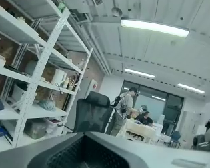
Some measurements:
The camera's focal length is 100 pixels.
Question: What's the z-distance of the spot at column 145, row 129 from the camera? Use a full sentence.
Answer: By my estimate, the spot at column 145, row 129 is 2.33 m from the camera.

Question: Which one is closer to the lens, the spot at column 72, row 77 or the spot at column 95, row 15, in this image? Use a full sentence.
Answer: Between the spot at column 72, row 77 and the spot at column 95, row 15, the one that comes first in depth is the spot at column 95, row 15.

Question: Is the spot at column 27, row 96 more than 0.4 m from where the picture was taken? (yes/no)
Answer: Yes

Question: What's the distance from my viewpoint to the spot at column 64, row 10? Use a full sentence.
Answer: The distance between the lens and the spot at column 64, row 10 is 0.96 m.

